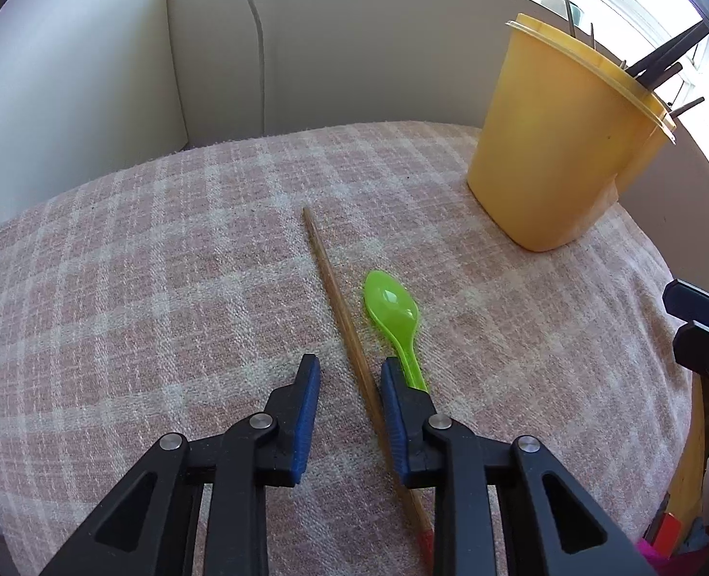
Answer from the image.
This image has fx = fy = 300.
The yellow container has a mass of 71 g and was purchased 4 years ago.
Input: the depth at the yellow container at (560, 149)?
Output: 108 millimeters
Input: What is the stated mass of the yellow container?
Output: The stated mass of the yellow container is 71 g.
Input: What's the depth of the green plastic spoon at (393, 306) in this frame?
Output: 131 millimeters
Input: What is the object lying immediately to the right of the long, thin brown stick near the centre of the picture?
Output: A green spoon
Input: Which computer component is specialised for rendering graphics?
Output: The graphics processing unit (GPU)
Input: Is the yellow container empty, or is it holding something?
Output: The yellow container is holding several thin, dark items.
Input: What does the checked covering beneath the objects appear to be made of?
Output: It appears to be made of woven fabric.
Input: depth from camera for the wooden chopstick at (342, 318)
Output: 127 millimeters
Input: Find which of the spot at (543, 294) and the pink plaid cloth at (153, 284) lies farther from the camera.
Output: the spot at (543, 294)
